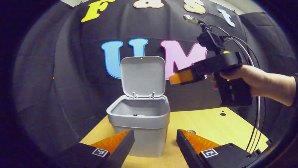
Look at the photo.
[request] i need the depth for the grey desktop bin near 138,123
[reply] 25.9 centimeters
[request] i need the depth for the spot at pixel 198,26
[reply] 51.9 centimeters
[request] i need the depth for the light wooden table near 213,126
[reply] 49.8 centimeters
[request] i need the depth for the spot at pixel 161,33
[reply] 56.8 centimeters
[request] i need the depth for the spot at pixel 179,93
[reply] 71.3 centimeters
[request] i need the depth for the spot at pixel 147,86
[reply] 43.6 centimeters
